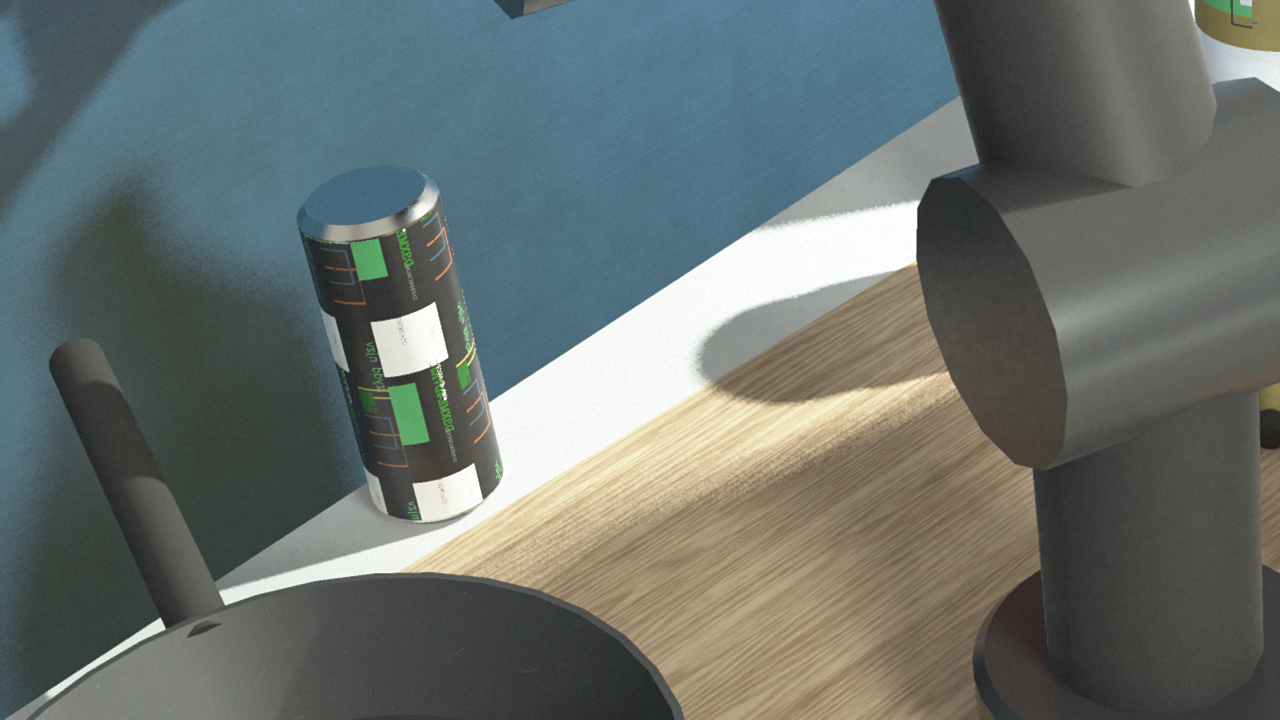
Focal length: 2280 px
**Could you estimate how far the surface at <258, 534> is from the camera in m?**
1.226

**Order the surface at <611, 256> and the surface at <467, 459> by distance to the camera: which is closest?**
surface at <467, 459>

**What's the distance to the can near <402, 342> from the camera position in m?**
0.837

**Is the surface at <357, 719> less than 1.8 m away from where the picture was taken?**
yes

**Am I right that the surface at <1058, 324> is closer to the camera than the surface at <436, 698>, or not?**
yes

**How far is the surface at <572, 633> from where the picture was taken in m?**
0.752

